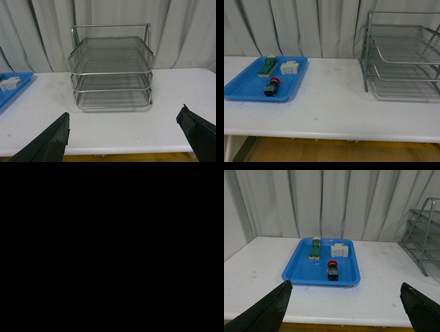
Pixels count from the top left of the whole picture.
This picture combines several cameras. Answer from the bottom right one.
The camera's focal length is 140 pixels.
Operator: How distant is the green terminal block at (315,248) from the surface at (342,283), in centimetres? Return JSON.
Robot: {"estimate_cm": 24}
Operator: How distant is the blue tray at (298,269) from the white blocky component at (339,251), in centimetres? Return JSON.
Robot: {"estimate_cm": 19}
Operator: How distant is the surface at (302,237) from the button at (332,270), in centimetres? Return JSON.
Robot: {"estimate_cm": 34}
Operator: How distant is the surface at (373,177) from the surface at (417,259), in centimetres? Return JSON.
Robot: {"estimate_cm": 40}
Operator: How distant is the surface at (306,210) from the surface at (278,207), in centimetres? Return JSON.
Robot: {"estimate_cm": 13}
Operator: When you look at this photo, can you tell me which of the two, the button at (332,270) or the green terminal block at (315,248), is positioned farther away from the camera that took it? Return JSON.
Robot: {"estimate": "green terminal block"}
Operator: As seen in the photo, which lies farther from the camera: the surface at (342,283) or the surface at (417,259)? Return JSON.
Robot: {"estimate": "surface at (417,259)"}
Operator: The white blocky component at (339,251) is how far from the camera, in centimetres? Return JSON.
Robot: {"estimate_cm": 60}
